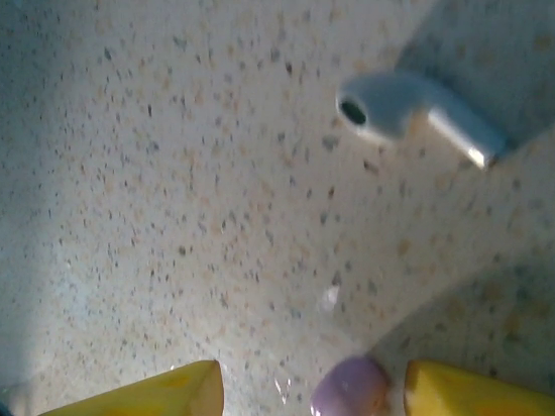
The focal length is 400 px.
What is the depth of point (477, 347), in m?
0.083
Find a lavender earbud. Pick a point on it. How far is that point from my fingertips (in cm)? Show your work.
Where the fingertips would meet: pixel (313, 381), depth ≈ 9.3 cm
Lavender earbud: pixel (348, 395), depth ≈ 9.5 cm
Ahead = object depth − fingertip depth = 9.5 − 9.3 = 0.2 cm
Right of the fingertips ≈ 0.9 cm
Down from the fingertips ≈ 0.4 cm
Total distance = √(ahead² + right² + down²) = √(0.2² + 0.9² + 0.4²) = 1.0 cm
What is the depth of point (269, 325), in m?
0.119
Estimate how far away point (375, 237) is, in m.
0.092
